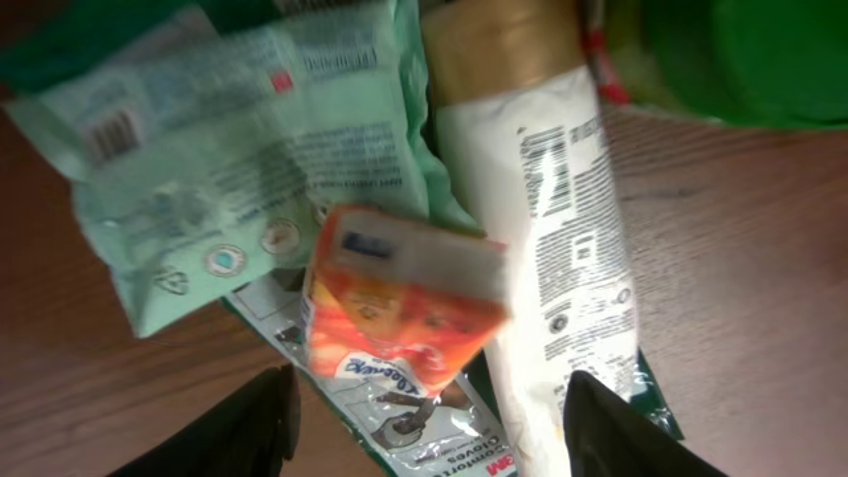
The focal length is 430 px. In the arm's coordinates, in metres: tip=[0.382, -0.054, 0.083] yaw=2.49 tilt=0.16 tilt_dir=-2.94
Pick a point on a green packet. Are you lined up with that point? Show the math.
Green packet: at (210, 141)
Spot straight below the gripper: (411, 340)
Offset right in the picture ≈ -0.055 m
Offset up in the picture ≈ 0.051 m
Picture right, in the arm's axes = (cos(yaw), sin(yaw)) = (cos(2.49), sin(2.49)) = (-0.795, 0.606)
Picture up, in the arm's axes = (-sin(yaw), cos(yaw)) = (-0.606, -0.795)
Move = offset right · picture right + offset up · picture up = -0.055 · (-0.795, 0.606) + 0.051 · (-0.606, -0.795) = (0.013, -0.074) m
Target = tip + move = (0.382, -0.054) + (0.013, -0.074) = (0.395, -0.128) m
Length of the move = √(0.013² + (-0.074)²) = 0.075 m
Lined up (within 0.02 m)? 0.075 ≥ 0.02, so no
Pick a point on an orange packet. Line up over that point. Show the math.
Orange packet: at (404, 289)
Spot straight below the gripper: (411, 340)
Offset right in the picture ≈ -0.002 m
Offset up in the picture ≈ 0.015 m
Picture right, in the arm's axes = (cos(yaw), sin(yaw)) = (cos(2.49), sin(2.49)) = (-0.795, 0.606)
Picture up, in the arm's axes = (-sin(yaw), cos(yaw)) = (-0.606, -0.795)
Move = offset right · picture right + offset up · picture up = -0.002 · (-0.795, 0.606) + 0.015 · (-0.606, -0.795) = (-0.007, -0.013) m
Target = tip + move = (0.382, -0.054) + (-0.007, -0.013) = (0.375, -0.067) m
Length of the move = √((-0.007)² + (-0.013)²) = 0.015 m
Lined up before the move (within 0.02 m)? 0.015 < 0.02, so yes
